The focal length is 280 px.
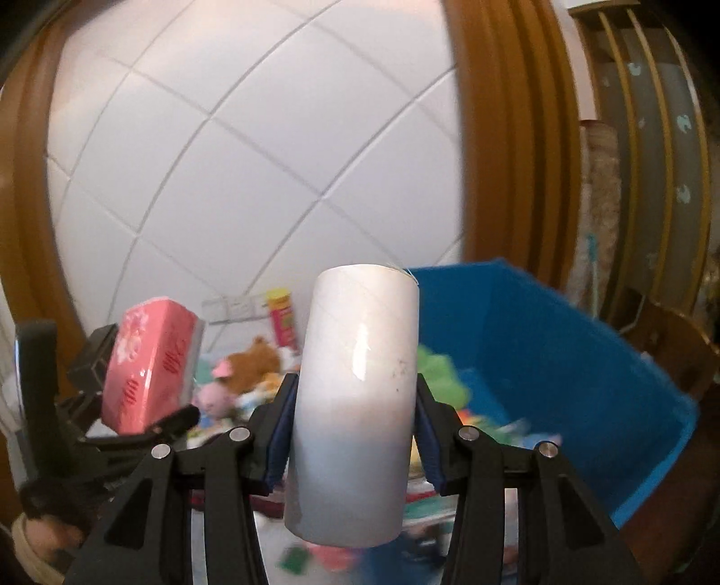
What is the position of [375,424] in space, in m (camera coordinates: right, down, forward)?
(0.007, 0.039, 0.087)

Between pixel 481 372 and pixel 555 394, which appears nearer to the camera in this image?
pixel 555 394

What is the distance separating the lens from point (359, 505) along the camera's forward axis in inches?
2.98

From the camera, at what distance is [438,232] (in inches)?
33.35

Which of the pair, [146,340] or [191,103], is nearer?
[146,340]

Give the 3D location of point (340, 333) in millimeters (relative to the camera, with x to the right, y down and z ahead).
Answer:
(-5, 9, 99)

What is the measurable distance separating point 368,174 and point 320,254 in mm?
277

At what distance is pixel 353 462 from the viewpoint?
8.1cm

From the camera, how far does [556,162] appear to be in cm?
63.4

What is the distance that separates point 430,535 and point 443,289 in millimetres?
498

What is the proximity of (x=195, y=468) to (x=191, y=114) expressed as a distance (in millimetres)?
882

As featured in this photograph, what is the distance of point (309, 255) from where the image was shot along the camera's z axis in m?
0.809

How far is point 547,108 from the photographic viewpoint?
1.787 feet

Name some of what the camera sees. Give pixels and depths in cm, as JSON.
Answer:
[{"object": "blue bin", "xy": [553, 360], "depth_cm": 40.5}, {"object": "yellow-capped pink tube", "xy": [281, 314], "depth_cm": 74.5}, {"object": "pink pack", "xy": [148, 360], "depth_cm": 16.7}, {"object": "white wrapped roll", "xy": [355, 396], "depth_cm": 9.0}]

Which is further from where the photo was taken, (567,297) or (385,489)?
(567,297)

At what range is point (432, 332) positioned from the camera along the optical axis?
64.5cm

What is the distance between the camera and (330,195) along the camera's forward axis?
74.3 centimetres

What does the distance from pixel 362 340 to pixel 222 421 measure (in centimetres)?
52.3
